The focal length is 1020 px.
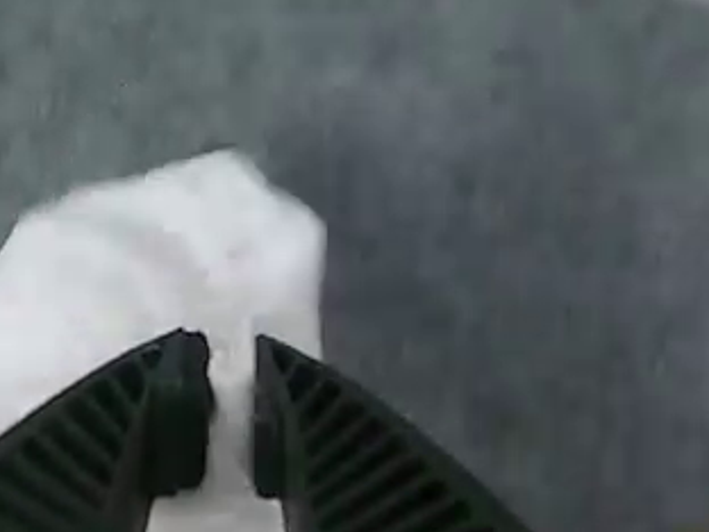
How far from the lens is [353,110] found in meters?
0.286

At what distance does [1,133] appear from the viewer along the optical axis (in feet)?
0.841

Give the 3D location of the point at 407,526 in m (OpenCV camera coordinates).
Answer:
(0.005, 0.023, 0.096)

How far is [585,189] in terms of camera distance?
0.299 metres

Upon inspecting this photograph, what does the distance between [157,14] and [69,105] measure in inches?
1.49

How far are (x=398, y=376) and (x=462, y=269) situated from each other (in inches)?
1.39

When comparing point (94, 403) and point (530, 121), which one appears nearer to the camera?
point (94, 403)

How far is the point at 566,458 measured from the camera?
0.900 ft

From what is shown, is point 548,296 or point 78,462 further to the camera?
point 548,296

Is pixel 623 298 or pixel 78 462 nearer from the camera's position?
pixel 78 462

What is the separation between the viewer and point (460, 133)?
11.57 inches

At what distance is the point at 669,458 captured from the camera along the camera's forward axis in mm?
282

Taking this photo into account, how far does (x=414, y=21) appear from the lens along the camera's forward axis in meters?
0.301

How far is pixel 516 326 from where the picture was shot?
28.0cm

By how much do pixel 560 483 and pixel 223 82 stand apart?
137mm

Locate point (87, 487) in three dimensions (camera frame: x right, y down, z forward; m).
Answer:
(-0.025, 0.021, 0.098)
